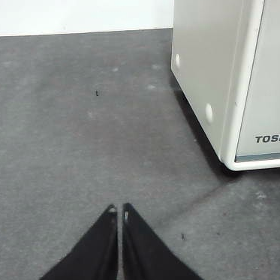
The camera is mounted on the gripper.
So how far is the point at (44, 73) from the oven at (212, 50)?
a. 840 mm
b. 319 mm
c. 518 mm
b.
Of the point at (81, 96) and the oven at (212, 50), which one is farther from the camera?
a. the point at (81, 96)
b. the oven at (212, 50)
a.
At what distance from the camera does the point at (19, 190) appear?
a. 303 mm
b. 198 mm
a.
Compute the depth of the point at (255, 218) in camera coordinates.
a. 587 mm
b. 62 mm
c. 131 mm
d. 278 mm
d.
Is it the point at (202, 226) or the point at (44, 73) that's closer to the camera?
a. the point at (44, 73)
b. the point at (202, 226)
b.
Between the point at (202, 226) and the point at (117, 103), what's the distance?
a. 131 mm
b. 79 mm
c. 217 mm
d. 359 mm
c.
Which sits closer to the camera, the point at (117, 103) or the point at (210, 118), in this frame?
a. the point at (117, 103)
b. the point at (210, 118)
b.
